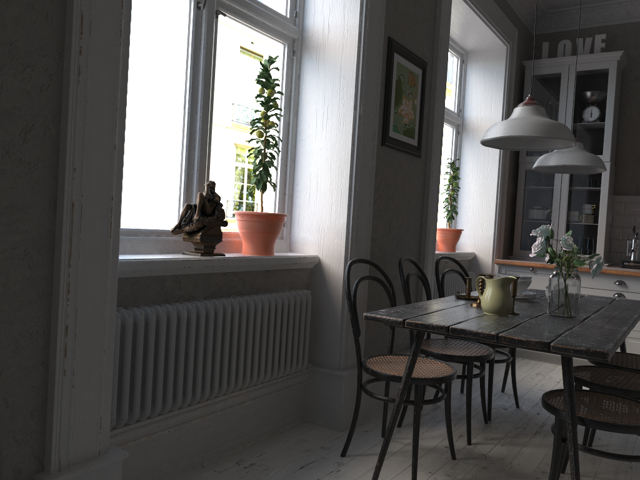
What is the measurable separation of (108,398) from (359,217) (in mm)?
1590

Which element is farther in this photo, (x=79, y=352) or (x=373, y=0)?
(x=373, y=0)

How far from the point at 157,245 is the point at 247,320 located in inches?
20.3

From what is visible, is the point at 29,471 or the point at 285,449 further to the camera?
the point at 285,449

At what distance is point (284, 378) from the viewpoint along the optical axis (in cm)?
280

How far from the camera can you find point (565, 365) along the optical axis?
77.1 inches

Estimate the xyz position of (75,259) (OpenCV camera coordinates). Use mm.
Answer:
(-780, 55, 1607)

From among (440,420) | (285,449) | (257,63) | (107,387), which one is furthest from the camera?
(257,63)

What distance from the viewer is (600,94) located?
4963mm

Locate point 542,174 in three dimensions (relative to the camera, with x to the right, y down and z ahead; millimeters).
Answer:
(1873, -623, 5230)

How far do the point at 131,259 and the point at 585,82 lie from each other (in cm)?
450

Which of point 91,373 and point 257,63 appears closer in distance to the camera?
point 91,373

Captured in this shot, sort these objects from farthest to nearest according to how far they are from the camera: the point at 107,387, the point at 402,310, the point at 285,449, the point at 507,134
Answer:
the point at 285,449, the point at 402,310, the point at 507,134, the point at 107,387

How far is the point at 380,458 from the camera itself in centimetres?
224

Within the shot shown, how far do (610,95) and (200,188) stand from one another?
400 centimetres

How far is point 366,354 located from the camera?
125 inches

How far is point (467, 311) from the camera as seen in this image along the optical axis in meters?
2.44

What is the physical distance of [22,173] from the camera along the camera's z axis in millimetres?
1493

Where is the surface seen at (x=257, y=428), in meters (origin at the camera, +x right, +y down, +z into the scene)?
(-0.42, 0.92, 2.71)

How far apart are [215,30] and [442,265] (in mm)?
2758

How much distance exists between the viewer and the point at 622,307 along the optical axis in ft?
9.78

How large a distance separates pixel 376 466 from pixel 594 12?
4.92m

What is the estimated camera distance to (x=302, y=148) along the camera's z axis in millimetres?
3050
